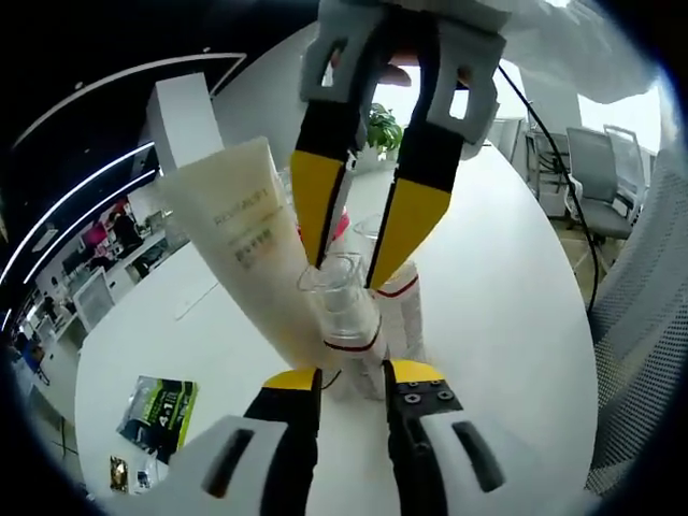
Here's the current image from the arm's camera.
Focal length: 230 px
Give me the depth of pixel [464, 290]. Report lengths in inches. Looks like 8.7 inches.
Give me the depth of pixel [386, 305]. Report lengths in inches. Looks like 5.4 inches.
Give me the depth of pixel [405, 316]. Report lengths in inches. Looks like 5.6 inches.
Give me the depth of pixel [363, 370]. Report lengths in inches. Looks like 4.8 inches.
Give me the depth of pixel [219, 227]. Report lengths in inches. Looks like 3.1 inches.
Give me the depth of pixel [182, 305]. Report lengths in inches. Looks like 14.0 inches.
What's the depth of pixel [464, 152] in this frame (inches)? It's about 2.9 inches away.
